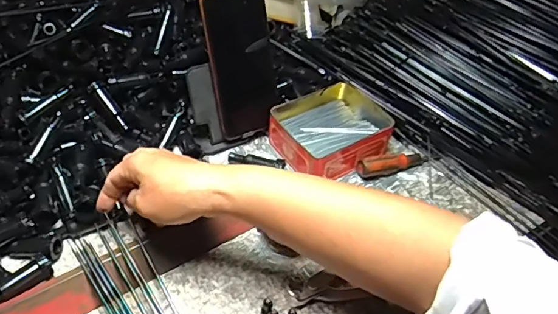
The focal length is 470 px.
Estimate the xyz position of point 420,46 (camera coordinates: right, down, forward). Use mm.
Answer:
(189, -147, 633)

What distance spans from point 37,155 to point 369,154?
0.364m

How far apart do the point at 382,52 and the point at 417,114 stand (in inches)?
4.06

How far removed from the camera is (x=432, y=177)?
55.9cm

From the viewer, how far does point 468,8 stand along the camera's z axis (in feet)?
2.126

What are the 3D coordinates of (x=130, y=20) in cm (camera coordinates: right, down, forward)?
(-18.4, -16.9, 57.6)

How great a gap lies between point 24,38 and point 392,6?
1.586 feet

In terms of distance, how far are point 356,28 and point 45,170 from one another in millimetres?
443

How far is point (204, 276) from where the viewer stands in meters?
0.450

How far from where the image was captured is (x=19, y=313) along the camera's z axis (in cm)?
39.6

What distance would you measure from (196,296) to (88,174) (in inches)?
6.84

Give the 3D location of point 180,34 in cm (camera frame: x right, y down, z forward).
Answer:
(-12.7, -15.7, 59.7)

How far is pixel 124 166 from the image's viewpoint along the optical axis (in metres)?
0.405

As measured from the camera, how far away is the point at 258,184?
364mm

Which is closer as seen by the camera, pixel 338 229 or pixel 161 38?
pixel 338 229

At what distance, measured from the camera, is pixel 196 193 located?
368 millimetres

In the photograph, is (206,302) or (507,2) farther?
(507,2)

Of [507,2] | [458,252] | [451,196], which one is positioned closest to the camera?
[458,252]

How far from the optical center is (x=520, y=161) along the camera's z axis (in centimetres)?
54.7

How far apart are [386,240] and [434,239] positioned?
31mm

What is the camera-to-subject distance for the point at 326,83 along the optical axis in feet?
2.021

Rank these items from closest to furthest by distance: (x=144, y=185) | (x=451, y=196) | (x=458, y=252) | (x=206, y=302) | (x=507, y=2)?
(x=458, y=252)
(x=144, y=185)
(x=206, y=302)
(x=451, y=196)
(x=507, y=2)

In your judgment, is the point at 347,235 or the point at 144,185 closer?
the point at 347,235
